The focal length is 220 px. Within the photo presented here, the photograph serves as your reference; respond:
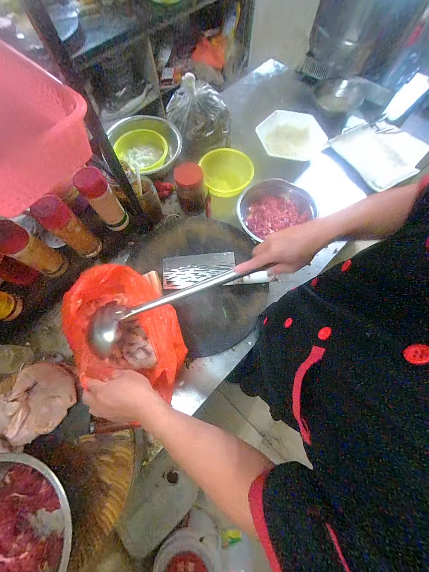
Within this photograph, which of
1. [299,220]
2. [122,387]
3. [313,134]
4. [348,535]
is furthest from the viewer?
[313,134]

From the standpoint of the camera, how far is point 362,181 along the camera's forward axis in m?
0.748

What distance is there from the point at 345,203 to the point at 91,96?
1.412m

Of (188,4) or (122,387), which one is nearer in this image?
(122,387)

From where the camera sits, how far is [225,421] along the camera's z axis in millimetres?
1181

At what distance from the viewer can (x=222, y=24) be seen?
3.572 ft

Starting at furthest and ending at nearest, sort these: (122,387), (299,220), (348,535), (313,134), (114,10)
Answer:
(114,10), (313,134), (299,220), (348,535), (122,387)

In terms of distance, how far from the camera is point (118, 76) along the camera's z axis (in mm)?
1155

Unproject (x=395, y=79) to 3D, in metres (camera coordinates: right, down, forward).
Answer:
(0.769, -0.881, 0.936)

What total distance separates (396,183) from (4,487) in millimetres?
1292

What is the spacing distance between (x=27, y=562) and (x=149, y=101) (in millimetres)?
1837

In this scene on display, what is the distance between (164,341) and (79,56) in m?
1.460

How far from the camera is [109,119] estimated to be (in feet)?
4.324

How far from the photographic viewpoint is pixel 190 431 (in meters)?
0.330

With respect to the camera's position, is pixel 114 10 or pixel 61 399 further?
pixel 114 10

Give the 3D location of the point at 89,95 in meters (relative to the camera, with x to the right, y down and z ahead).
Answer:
(-0.677, -1.030, 1.188)

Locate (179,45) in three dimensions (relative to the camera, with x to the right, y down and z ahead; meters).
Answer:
(-0.205, -1.396, 1.274)

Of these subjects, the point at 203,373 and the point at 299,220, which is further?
the point at 299,220

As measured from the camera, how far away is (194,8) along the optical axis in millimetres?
1046

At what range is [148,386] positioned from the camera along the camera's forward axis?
364mm

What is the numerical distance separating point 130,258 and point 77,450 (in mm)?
457

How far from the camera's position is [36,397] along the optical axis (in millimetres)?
458

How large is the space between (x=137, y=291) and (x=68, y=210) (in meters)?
0.234
